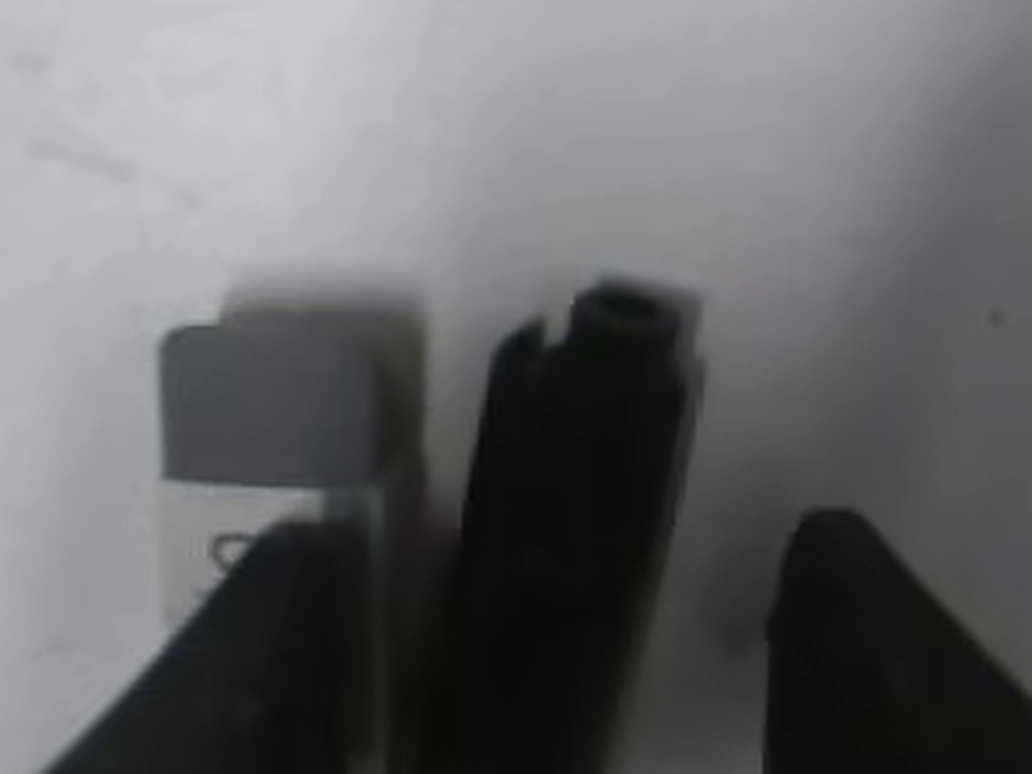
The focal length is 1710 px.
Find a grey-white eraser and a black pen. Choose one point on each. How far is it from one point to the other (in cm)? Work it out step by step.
Grey-white eraser: at (285, 415), depth ≈ 10.8 cm
Black pen: at (582, 397), depth ≈ 10.4 cm
Offset across the image ≈ 1.9 cm
Depth offset = 10.8 - 10.4 = 0.4 cm
Straight-line distance = √(offset across the image² + depth offset²) = √(1.9² + 0.4²) = 1.9 cm
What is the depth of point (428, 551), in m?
0.115
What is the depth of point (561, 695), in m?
0.111
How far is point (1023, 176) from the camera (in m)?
0.103
